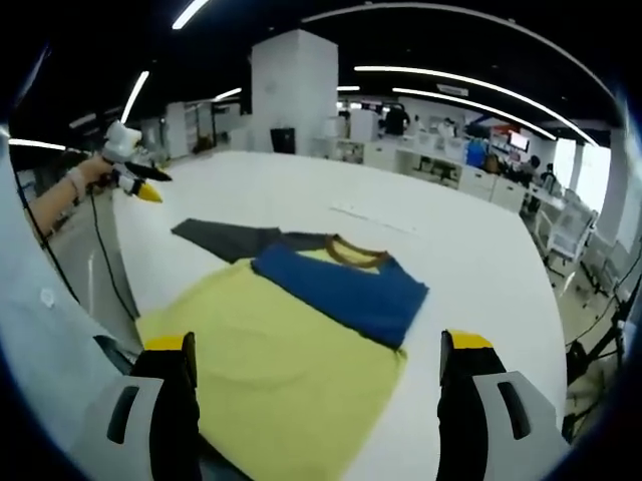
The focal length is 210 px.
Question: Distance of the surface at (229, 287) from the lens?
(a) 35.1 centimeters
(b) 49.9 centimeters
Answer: a

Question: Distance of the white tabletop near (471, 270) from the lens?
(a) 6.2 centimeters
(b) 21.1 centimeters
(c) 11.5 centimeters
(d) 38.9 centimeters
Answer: d

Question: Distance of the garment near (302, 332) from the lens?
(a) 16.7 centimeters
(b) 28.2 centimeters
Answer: b

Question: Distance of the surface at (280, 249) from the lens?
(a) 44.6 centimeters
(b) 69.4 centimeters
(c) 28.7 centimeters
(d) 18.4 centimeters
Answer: a

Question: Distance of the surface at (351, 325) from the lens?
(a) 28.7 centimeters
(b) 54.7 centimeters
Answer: a

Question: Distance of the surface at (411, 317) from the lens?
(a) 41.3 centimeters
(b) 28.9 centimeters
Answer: b

